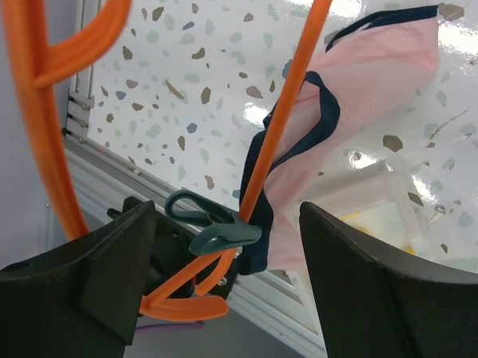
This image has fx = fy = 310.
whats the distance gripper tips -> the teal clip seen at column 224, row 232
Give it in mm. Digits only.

15

